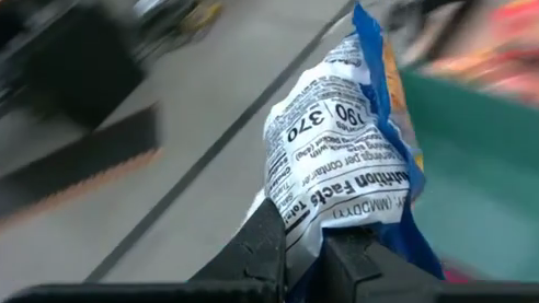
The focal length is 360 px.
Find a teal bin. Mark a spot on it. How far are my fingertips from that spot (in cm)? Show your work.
Where the fingertips would meet: pixel (293, 209), depth ≈ 11.0 cm
Teal bin: pixel (509, 202), depth ≈ 30.9 cm
Ahead = object depth − fingertip depth = 30.9 − 11.0 = 19.9 cm
Right of the fingertips ≈ 21.0 cm
Down from the fingertips ≈ 3.0 cm
Straight-line distance = √(ahead² + right² + down²) = √(19.9² + 21.0² + 3.0²) = 29.1 cm
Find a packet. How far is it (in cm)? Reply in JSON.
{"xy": [343, 181], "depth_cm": 8.3}
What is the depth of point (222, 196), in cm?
154.5
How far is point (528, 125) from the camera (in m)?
0.29
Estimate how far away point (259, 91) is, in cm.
191.8
